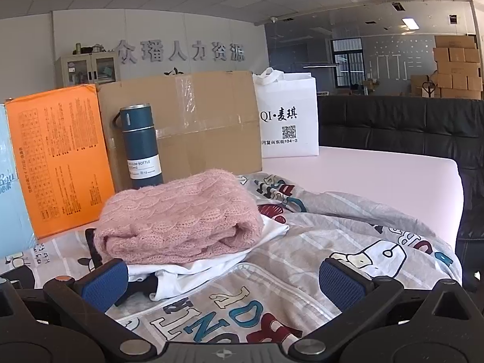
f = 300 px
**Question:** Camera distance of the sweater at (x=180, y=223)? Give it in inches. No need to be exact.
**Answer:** 12 in

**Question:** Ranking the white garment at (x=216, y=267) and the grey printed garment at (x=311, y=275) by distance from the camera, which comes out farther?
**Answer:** the white garment

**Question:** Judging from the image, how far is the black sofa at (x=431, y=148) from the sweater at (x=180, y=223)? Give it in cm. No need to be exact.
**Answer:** 165 cm

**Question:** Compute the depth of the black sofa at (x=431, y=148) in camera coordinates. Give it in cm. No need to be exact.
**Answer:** 137 cm

